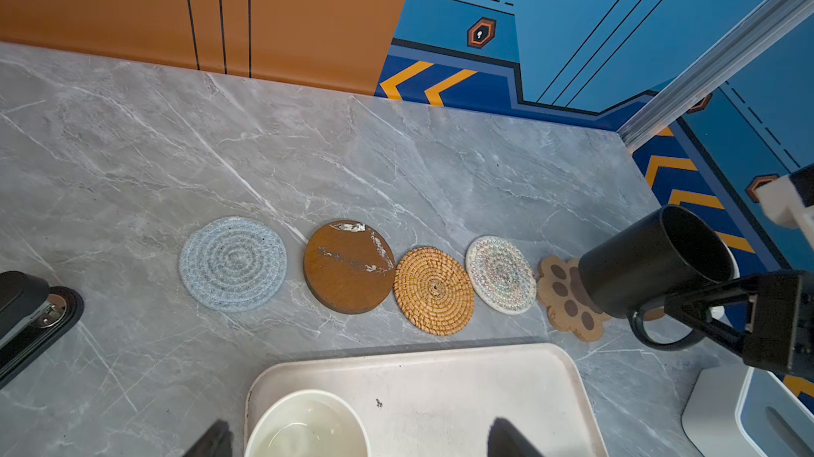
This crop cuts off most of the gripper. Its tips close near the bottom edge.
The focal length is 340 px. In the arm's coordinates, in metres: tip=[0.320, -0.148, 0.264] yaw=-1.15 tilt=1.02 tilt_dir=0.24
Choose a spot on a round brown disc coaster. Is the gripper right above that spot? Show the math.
Round brown disc coaster: at (349, 258)
Going straight down, the gripper lands at: (279, 454)
Error right in the picture ≈ 0.059 m
Error up in the picture ≈ 0.185 m
Picture right, in the arm's axes = (cos(yaw), sin(yaw)) = (cos(-1.15), sin(-1.15)) = (0.408, -0.913)
Picture up, in the arm's axes = (-sin(yaw), cos(yaw)) = (0.913, 0.408)
Move = error right * picture right + error up * picture up = 0.059 * (0.408, -0.913) + 0.185 * (0.913, 0.408) = (0.193, 0.022) m
Goal = tip + move = (0.320, -0.148) + (0.193, 0.022) = (0.513, -0.126) m
Distance to move = sqrt(0.193^2 + 0.022^2) = 0.194 m
Lined up (within 0.02 m)? 0.194 >= 0.02, so no
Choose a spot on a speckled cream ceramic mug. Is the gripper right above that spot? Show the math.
Speckled cream ceramic mug: at (308, 446)
Going straight down, the gripper lands at: (279, 454)
Error right in the picture ≈ 0.026 m
Error up in the picture ≈ 0.006 m
Picture right, in the arm's axes = (cos(yaw), sin(yaw)) = (cos(-1.15), sin(-1.15)) = (0.408, -0.913)
Picture up, in the arm's axes = (-sin(yaw), cos(yaw)) = (0.913, 0.408)
Move = error right * picture right + error up * picture up = 0.026 * (0.408, -0.913) + 0.006 * (0.913, 0.408) = (0.016, -0.021) m
Goal = tip + move = (0.320, -0.148) + (0.016, -0.021) = (0.336, -0.169) m
Distance to move = sqrt(0.016^2 + (-0.021)^2) = 0.026 m
Lined up (within 0.02 m)? 0.026 >= 0.02, so no
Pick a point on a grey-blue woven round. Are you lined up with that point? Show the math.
Grey-blue woven round: at (235, 254)
Going straight down, the gripper lands at: (279, 454)
Error right in the picture ≈ -0.066 m
Error up in the picture ≈ 0.178 m
Picture right, in the arm's axes = (cos(yaw), sin(yaw)) = (cos(-1.15), sin(-1.15)) = (0.408, -0.913)
Picture up, in the arm's axes = (-sin(yaw), cos(yaw)) = (0.913, 0.408)
Move = error right * picture right + error up * picture up = -0.066 * (0.408, -0.913) + 0.178 * (0.913, 0.408) = (0.136, 0.133) m
Goal = tip + move = (0.320, -0.148) + (0.136, 0.133) = (0.456, -0.015) m
Distance to move = sqrt(0.136^2 + 0.133^2) = 0.190 m
Lined up (within 0.02 m)? 0.190 >= 0.02, so no
